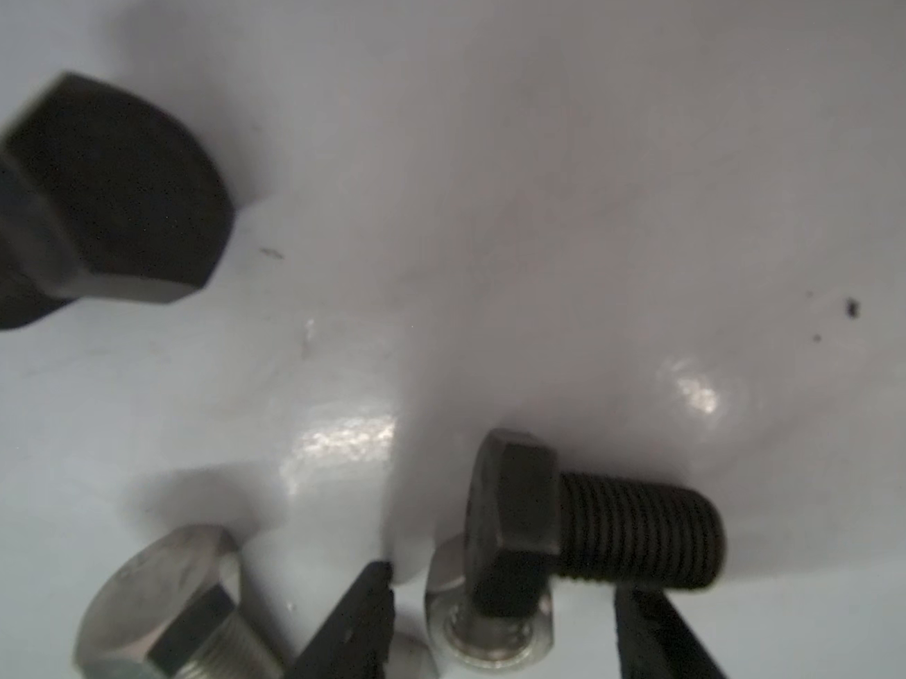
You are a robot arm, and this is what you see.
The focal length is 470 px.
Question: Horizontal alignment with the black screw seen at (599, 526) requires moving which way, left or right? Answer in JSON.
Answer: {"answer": "right"}

